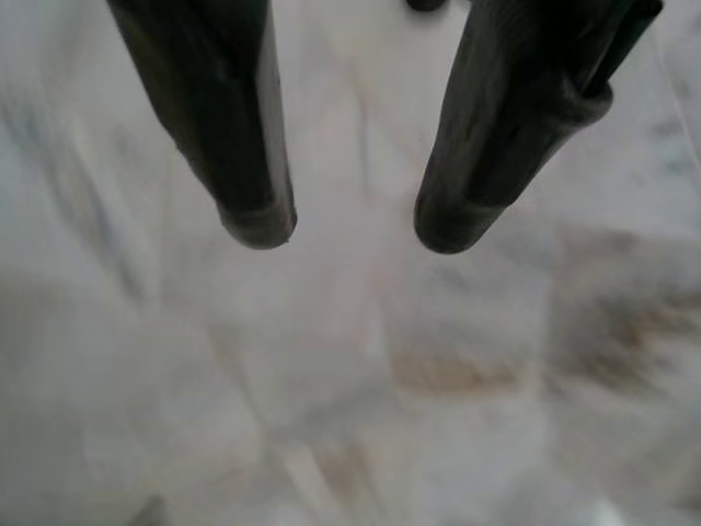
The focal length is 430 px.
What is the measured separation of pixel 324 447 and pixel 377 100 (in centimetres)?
74.9

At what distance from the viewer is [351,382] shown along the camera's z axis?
0.89 metres

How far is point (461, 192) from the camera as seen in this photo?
76 millimetres

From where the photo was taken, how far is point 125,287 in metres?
0.80

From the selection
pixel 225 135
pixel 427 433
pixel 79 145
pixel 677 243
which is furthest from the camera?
pixel 427 433

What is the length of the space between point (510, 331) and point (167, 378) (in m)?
0.70

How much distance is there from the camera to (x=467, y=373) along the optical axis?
889 mm

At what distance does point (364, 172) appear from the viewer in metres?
0.68

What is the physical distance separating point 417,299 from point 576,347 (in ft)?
1.16

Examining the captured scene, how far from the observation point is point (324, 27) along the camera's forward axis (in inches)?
23.04

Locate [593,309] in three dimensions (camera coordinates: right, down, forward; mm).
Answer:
(472, 95, 845)

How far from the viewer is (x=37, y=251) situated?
771 mm

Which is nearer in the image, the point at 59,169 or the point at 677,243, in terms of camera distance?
the point at 59,169

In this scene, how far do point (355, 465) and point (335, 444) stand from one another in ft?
0.28

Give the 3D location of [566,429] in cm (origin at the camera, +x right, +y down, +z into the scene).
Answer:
(48.0, 37.7, 96.5)

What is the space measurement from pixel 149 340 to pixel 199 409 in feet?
0.62

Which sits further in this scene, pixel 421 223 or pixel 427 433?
pixel 427 433

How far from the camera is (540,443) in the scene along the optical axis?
0.98 m

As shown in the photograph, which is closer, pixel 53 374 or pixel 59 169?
pixel 59 169

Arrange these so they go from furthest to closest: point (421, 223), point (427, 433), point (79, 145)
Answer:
1. point (427, 433)
2. point (79, 145)
3. point (421, 223)

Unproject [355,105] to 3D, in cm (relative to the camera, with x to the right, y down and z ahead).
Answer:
(0.3, -22.9, 63.5)

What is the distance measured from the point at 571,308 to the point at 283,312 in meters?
0.56

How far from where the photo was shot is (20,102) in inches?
24.46
